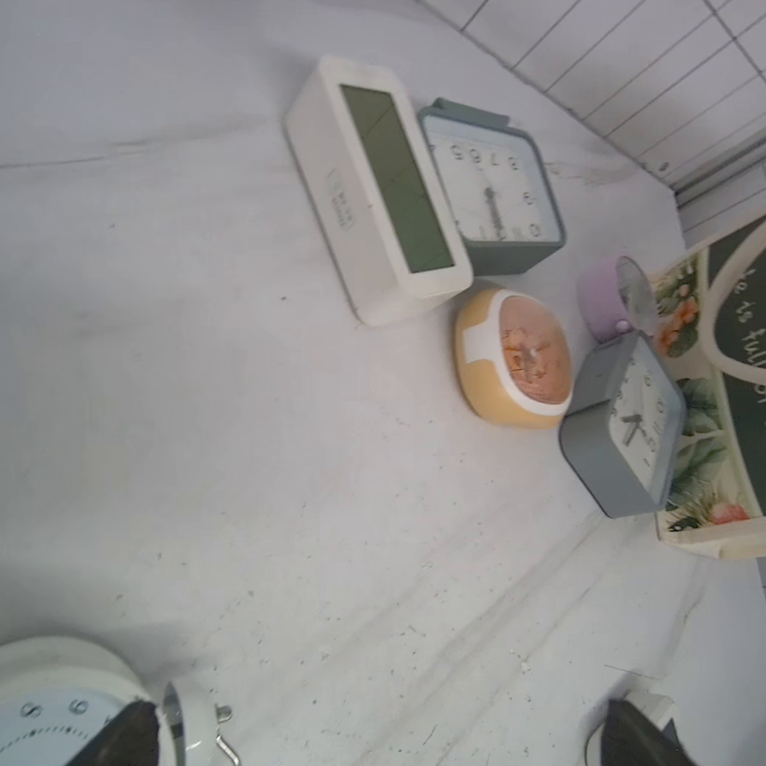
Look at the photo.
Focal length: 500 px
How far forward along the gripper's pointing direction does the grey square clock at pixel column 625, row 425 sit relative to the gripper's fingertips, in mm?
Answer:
312 millimetres
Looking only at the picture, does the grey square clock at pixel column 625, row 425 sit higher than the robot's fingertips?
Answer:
yes
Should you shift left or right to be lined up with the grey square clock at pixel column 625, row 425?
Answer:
right
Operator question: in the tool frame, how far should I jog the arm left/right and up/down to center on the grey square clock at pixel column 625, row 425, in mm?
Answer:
right 213 millimetres, down 89 millimetres
